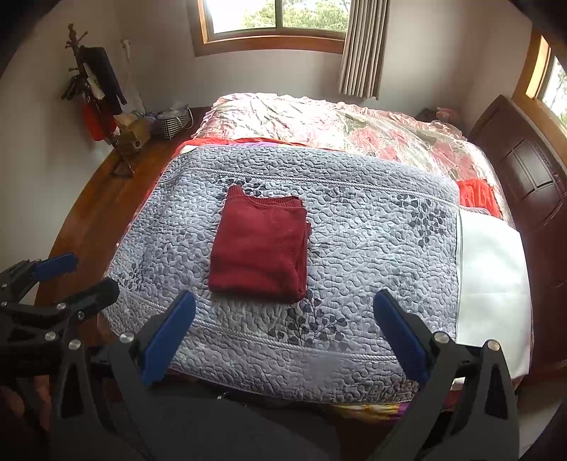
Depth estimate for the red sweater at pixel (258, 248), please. 51.8 cm.
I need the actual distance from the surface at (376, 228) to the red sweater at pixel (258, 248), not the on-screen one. 33.3 cm.
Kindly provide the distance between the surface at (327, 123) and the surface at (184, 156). 86.2 cm.
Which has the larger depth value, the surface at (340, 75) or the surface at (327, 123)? The surface at (340, 75).
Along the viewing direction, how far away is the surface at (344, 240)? 57.4 cm.
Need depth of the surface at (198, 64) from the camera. 154.6 cm.
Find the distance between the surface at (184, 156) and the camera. 86.1 cm.
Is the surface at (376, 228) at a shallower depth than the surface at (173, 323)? No.
